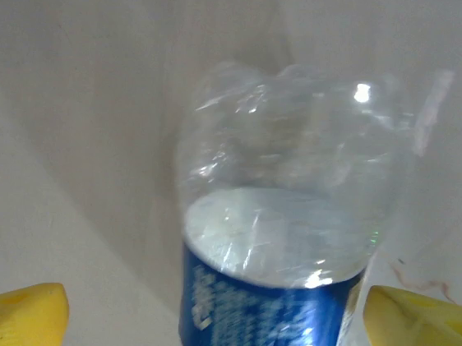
- Is the straight-line distance from the robot's fingertips to the bottle at (x=293, y=157) at most 10cm? True or false?
- true
- For reaching the bottle at (x=293, y=157), does the label at (x=247, y=333) go up or down in the picture?
- up
